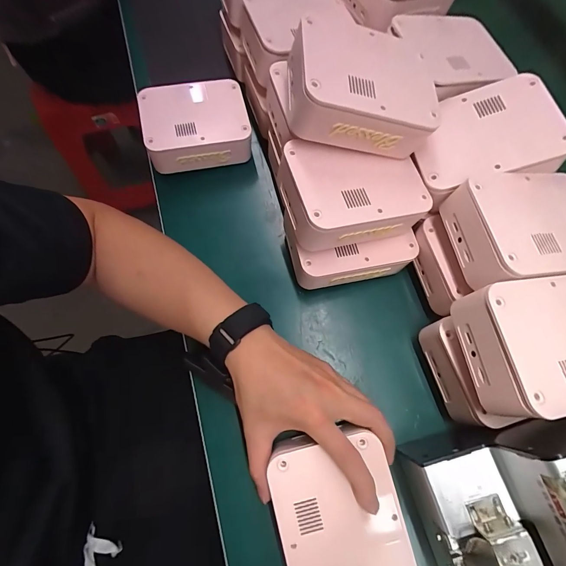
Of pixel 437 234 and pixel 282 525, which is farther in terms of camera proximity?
pixel 437 234

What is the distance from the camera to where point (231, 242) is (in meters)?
0.434

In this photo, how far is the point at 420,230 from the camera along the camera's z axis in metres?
0.345

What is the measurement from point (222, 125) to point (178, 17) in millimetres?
432

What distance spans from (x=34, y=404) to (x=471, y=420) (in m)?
0.423

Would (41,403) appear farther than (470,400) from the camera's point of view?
Yes

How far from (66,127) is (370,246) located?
91.1 cm

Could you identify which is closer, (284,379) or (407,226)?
(284,379)

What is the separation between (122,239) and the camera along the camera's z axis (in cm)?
33.9

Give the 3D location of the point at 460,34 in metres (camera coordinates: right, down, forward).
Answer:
(0.187, -0.262, 0.349)

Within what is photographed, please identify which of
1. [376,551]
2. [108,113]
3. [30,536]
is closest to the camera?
[376,551]

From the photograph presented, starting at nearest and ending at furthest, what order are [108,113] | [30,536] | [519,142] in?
1. [519,142]
2. [30,536]
3. [108,113]

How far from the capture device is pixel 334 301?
0.374m

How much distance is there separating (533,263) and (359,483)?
21.9 cm

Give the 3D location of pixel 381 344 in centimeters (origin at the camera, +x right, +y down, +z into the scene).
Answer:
(10.8, 6.7, 36.4)

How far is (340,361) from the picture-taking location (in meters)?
0.358

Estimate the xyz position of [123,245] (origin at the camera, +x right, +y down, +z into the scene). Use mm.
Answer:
(-161, -38, 334)

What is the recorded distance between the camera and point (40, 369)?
33.1 centimetres

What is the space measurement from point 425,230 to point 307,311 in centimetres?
15.1

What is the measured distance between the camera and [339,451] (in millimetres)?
260

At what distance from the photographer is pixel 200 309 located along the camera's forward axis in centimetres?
31.6

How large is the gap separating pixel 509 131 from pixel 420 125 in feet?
0.310

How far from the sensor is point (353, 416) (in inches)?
11.10
